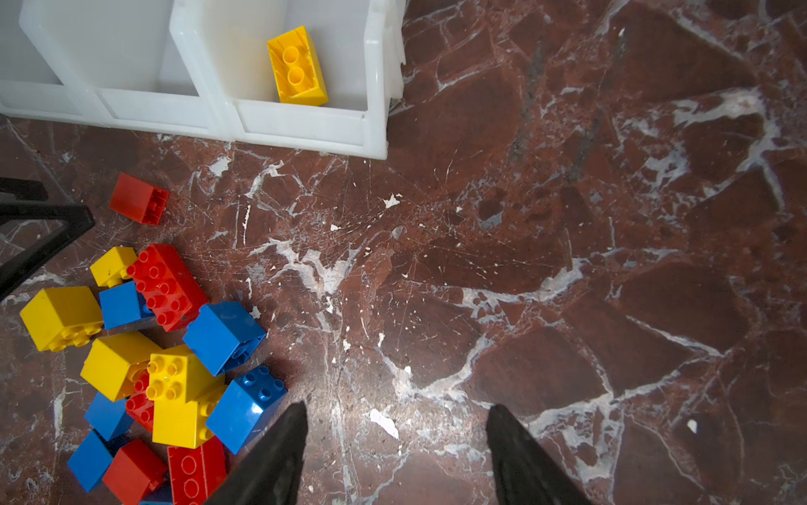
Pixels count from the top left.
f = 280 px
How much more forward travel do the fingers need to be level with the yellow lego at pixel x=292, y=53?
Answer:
19.5 cm
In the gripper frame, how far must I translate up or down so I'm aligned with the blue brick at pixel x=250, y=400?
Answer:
down by 9.0 cm
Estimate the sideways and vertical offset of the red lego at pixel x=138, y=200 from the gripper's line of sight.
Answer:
left by 21.8 cm, up by 1.5 cm
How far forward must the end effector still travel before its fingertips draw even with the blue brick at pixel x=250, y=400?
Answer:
7.6 cm
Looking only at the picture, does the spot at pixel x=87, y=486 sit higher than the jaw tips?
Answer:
no
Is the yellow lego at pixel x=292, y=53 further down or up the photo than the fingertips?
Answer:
up
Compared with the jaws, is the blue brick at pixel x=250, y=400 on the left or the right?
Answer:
left
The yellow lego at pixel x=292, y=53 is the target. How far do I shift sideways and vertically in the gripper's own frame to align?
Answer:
left by 7.3 cm, up by 11.7 cm
